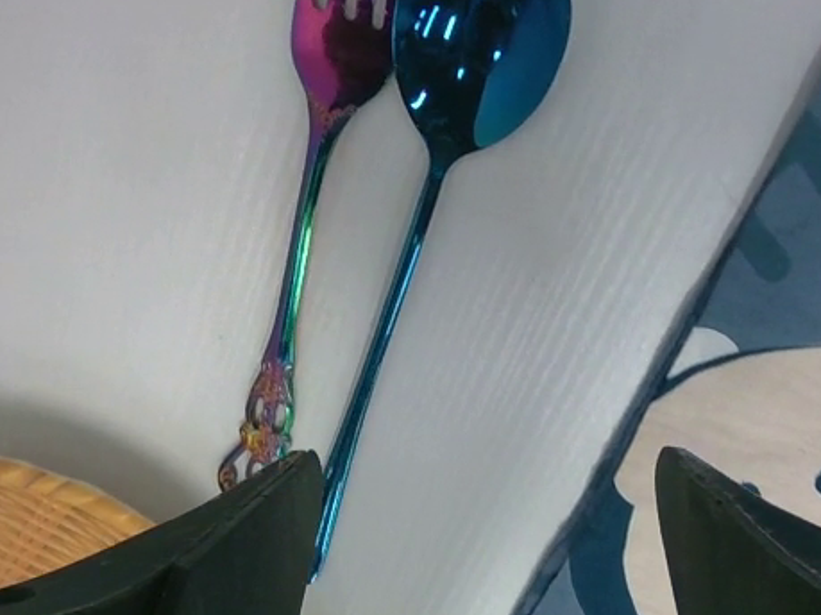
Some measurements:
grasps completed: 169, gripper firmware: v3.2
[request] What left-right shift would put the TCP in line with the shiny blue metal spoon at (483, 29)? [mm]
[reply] 1 to the left
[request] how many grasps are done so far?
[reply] 169 grasps
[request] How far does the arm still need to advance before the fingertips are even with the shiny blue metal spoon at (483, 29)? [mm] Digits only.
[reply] 69
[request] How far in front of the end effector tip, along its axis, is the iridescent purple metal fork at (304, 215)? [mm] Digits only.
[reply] 72
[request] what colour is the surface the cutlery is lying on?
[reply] white / light grey
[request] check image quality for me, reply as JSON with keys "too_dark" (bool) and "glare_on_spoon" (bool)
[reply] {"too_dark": false, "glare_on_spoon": true}
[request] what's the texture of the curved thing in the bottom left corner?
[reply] woven, basket-like
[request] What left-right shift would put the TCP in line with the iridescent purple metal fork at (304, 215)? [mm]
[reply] 49 to the left
